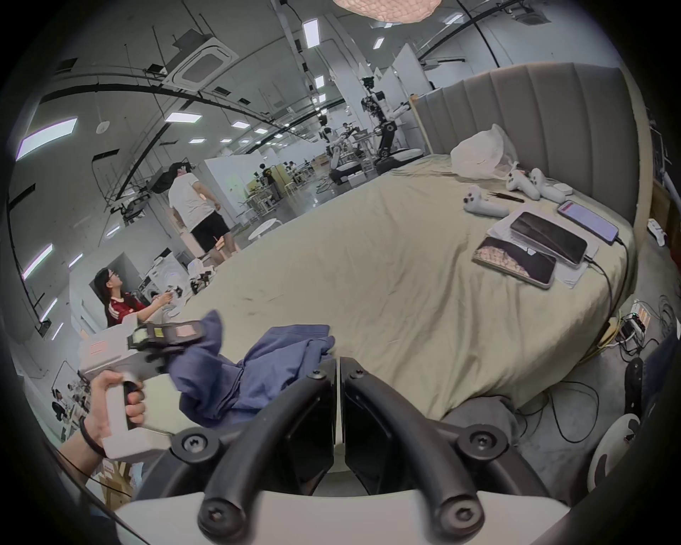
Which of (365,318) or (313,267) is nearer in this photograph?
(365,318)

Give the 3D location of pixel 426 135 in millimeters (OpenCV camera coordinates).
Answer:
(508, -813, 942)

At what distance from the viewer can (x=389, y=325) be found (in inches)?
11.88

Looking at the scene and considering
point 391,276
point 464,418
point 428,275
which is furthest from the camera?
point 391,276

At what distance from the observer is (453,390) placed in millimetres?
182

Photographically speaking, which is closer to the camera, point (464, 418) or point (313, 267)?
point (464, 418)

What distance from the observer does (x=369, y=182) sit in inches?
41.73

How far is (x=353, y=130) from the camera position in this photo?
3.585 metres

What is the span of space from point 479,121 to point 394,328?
2.658 ft

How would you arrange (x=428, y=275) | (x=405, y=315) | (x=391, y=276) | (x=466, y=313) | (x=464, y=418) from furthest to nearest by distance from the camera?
(x=391, y=276) → (x=428, y=275) → (x=405, y=315) → (x=466, y=313) → (x=464, y=418)

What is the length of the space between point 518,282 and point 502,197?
0.311 meters

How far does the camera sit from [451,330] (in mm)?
242

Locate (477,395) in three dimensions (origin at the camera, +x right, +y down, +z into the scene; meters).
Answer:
(0.155, 0.139, 0.166)

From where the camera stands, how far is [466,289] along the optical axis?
0.913ft

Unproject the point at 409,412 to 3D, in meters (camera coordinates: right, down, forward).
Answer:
(0.024, 0.048, 0.057)

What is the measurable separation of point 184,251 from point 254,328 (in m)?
8.231

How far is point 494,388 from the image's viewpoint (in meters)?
0.161

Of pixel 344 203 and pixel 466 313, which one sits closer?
pixel 466 313

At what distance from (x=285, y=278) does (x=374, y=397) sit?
0.556m

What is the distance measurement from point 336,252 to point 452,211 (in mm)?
337

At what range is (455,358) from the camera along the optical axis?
210 mm

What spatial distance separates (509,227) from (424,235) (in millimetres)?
195

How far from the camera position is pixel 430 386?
0.200 metres
